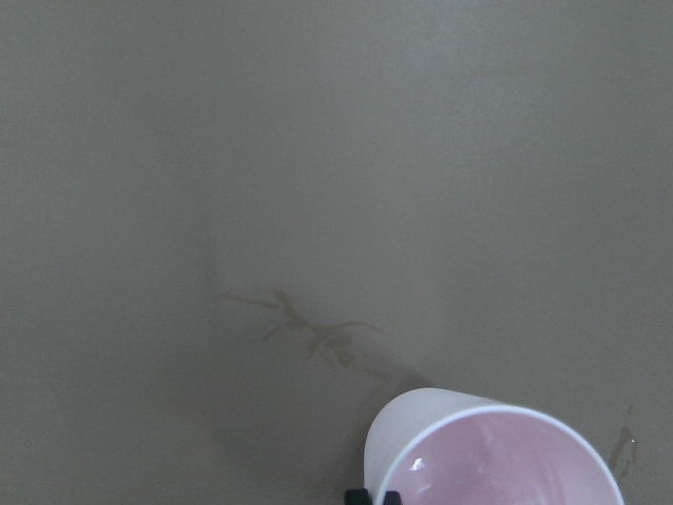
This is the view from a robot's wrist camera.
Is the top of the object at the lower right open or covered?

The top of the object is open.

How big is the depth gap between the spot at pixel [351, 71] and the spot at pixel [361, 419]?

~0.035 metres

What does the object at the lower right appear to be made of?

Smooth plastic or glazed ceramic

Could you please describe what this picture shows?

The picture shows a pale cup with a pink interior at the lower right of a plain grey surface that bears a few faint marks, with small dark tips visible at the bottom edge.

